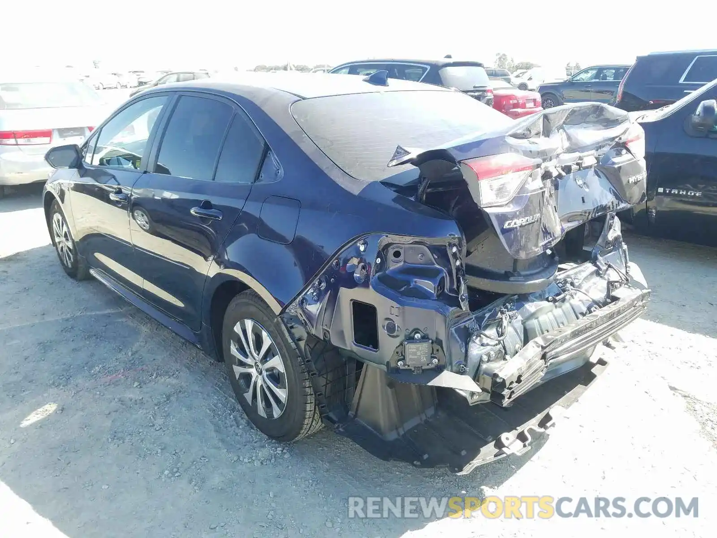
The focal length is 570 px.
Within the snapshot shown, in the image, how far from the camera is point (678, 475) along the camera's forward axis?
2.70m

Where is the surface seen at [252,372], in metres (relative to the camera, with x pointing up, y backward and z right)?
(-0.53, -2.90, -0.54)

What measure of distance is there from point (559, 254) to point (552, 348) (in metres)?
1.09

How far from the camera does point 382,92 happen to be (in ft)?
10.9

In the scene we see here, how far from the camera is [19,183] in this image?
25.1 ft

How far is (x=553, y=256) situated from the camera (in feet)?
9.07

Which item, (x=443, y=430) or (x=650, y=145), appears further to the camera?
(x=650, y=145)

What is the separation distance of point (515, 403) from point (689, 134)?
3768mm

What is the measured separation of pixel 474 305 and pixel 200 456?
1579mm

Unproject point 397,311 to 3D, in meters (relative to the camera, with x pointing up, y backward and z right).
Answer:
(-0.16, -2.18, 0.15)

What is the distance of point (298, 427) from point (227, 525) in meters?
0.52

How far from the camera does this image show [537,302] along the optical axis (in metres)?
2.57

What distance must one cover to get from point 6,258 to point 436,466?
5283 mm

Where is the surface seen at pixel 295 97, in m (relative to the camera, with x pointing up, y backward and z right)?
(0.89, -2.96, -0.33)

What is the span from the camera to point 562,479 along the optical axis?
270 centimetres

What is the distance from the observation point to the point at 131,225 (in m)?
3.65

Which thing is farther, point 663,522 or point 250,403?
point 250,403

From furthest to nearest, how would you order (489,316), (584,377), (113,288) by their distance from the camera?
(113,288) > (584,377) > (489,316)

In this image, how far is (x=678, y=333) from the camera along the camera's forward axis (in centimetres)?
395

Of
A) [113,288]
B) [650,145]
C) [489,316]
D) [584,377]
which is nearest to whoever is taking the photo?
[489,316]

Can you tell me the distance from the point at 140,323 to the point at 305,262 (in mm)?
2401

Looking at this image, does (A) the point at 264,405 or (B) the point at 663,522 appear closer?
(B) the point at 663,522

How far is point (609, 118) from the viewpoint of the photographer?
291 centimetres
